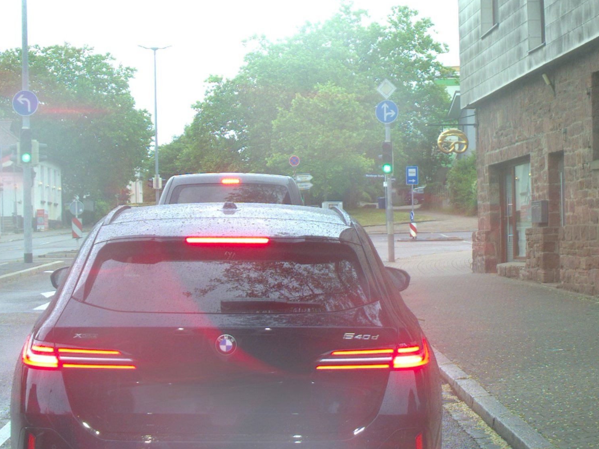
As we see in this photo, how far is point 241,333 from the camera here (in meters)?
5.27

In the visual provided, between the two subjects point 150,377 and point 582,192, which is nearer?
point 150,377

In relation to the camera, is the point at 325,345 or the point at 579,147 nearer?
the point at 325,345

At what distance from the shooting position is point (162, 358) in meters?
5.31

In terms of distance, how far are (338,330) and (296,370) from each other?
23cm

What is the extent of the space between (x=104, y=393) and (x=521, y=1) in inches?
726

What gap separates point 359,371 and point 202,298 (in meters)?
0.69

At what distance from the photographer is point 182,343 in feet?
17.3

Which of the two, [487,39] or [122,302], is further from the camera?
[487,39]

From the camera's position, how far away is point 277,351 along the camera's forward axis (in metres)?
5.29

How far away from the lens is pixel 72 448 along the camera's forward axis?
529cm

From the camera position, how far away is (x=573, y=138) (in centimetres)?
2072

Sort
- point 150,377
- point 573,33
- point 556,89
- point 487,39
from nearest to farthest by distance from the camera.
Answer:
point 150,377
point 573,33
point 556,89
point 487,39

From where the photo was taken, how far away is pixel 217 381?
5258mm

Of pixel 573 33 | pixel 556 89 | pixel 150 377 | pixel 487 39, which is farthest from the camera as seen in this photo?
pixel 487 39

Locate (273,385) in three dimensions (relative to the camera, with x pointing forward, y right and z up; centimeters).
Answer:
(529, -10, -62)

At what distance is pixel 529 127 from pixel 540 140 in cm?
77

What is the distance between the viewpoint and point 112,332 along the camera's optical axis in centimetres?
535

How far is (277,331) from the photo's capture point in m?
5.29

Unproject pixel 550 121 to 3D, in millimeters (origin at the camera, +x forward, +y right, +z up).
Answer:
(22176, 4040, 1639)

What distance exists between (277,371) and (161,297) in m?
0.53

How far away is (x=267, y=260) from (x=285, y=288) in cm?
13

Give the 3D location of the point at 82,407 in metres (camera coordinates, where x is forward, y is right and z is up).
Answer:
(5.31, -0.84, -0.71)
